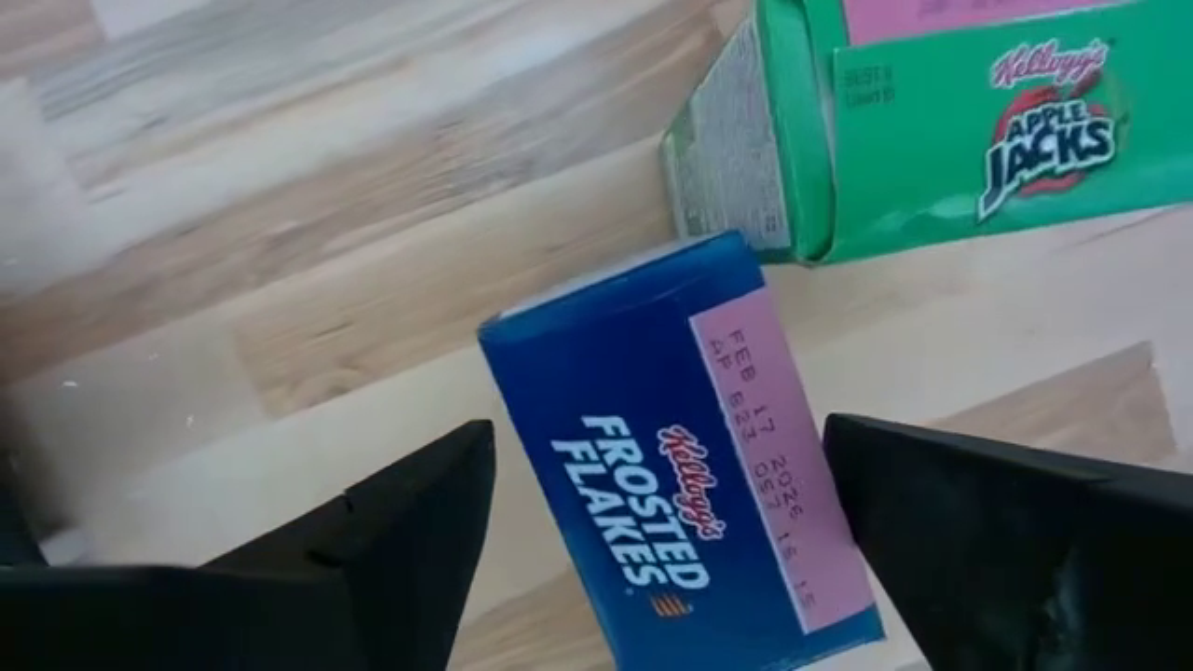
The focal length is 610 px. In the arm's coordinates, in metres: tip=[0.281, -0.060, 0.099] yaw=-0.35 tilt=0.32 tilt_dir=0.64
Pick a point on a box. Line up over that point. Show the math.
Box: at (644, 369)
Going straight down, the gripper lands at: (657, 445)
Offset right in the image ≈ -0.008 m
Offset up in the image ≈ 0.016 m
Image right, in the arm's axes = (cos(yaw), sin(yaw)) = (cos(-0.35), sin(-0.35)) = (0.939, -0.343)
Image up, in the arm's axes = (-sin(yaw), cos(yaw)) = (0.343, 0.939)
Move = offset right × image right + offset up × image up = -0.008 × (0.939, -0.343) + 0.016 × (0.343, 0.939) = (-0.002, 0.018) m
Goal = tip + move = (0.281, -0.060) + (-0.002, 0.018) = (0.279, -0.042) m
Length of the move = √((-0.002)² + 0.018²) = 0.018 m
Lined up to begin with (within 0.02 m)? 0.018 < 0.02, so yes
